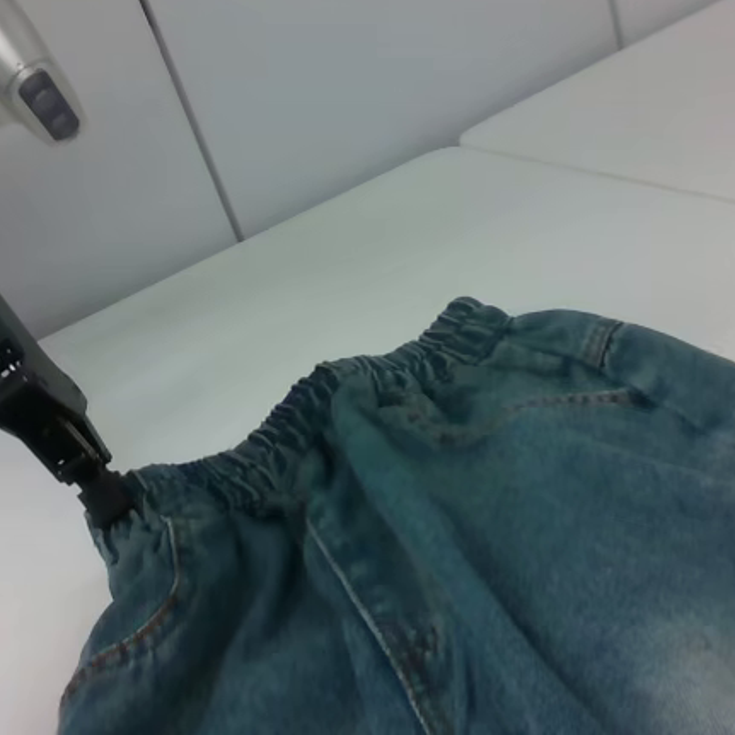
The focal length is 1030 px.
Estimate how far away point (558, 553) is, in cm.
36.1
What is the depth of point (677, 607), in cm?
32.6
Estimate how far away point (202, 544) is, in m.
0.442
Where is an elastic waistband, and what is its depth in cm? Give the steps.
Pixel: (241, 478)
Edges: (159, 512), (505, 314)
Apparent size = √((505 - 159)² + (512 - 314)²) = 399 px
True size ≈ 19.7 cm
Distance = focal length · true size / apparent size = 1030 · 19.7 / 399 = 50.9 cm
